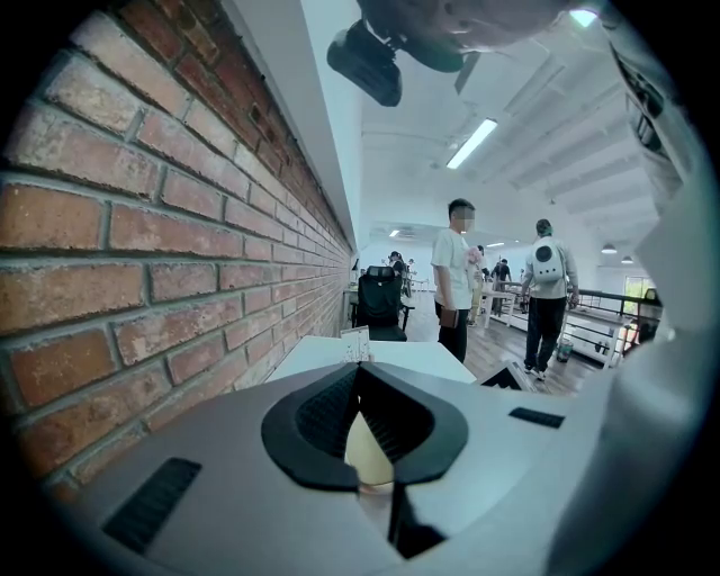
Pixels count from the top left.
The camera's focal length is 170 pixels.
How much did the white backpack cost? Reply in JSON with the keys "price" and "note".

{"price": null, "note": "The photo doesn't show what the backpack cost, so I can't tell."}

how far between the point seen at (380, 303) and the spot at pixel (494, 318)
Report lengths in m.

I get 3.70 meters.

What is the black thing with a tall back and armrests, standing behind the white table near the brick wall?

An office chair

What depth does the camera see the point seen at (380, 303) at (m)?

1.89 meters or so.

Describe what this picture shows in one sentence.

A fisheye view past a gripper shows a bright indoor workspace with a brick wall on the left, white tables, a black chair and several people standing or walking around.

